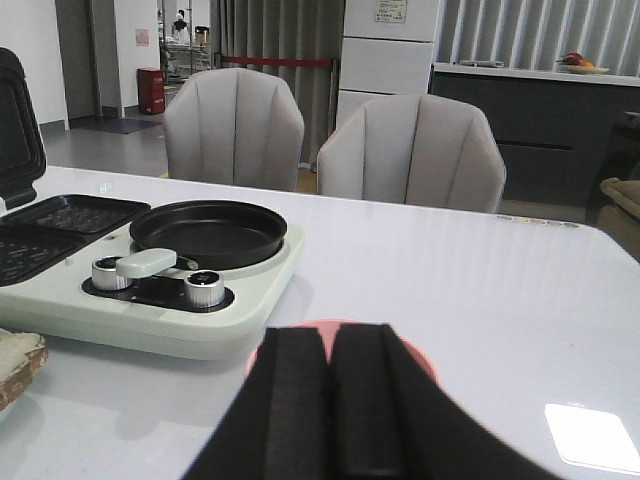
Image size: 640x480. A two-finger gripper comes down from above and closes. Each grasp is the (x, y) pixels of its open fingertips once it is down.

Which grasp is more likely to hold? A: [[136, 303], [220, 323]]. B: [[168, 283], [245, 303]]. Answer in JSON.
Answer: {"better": "B", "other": "misses"}

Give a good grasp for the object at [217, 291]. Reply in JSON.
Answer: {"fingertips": [[171, 296], [236, 292]]}

